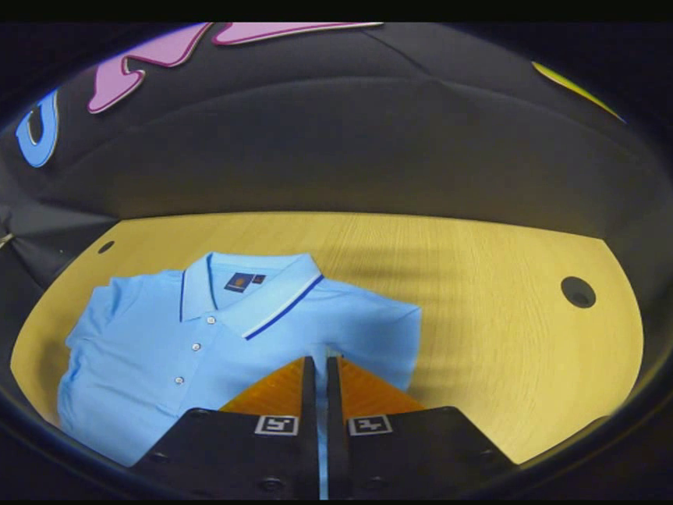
farther of the surface at x=206, y=168 and the surface at x=461, y=325 ... The surface at x=206, y=168
camera depth of the surface at x=322, y=180 ... 29cm
depth excess of the surface at x=141, y=328 over the surface at x=460, y=363 ... 4cm
